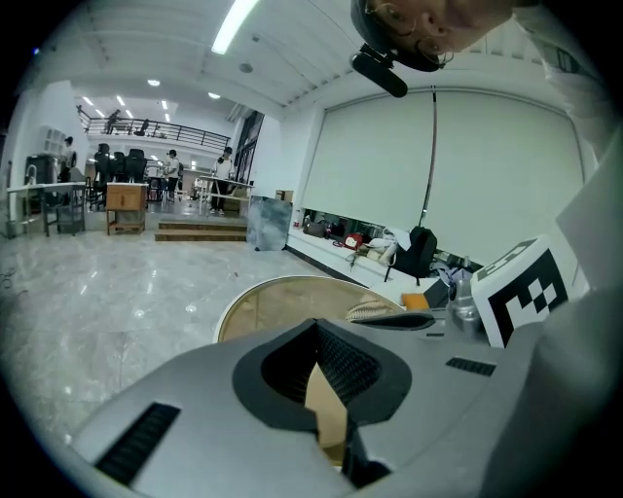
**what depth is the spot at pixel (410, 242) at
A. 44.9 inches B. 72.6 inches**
A

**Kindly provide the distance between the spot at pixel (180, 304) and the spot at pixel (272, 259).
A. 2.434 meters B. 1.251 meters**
B

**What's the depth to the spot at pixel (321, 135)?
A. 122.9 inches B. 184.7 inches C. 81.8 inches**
C

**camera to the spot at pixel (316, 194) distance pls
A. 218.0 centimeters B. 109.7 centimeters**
A

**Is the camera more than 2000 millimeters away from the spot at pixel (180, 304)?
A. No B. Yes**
A

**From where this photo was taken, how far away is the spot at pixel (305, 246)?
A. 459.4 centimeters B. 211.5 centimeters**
B

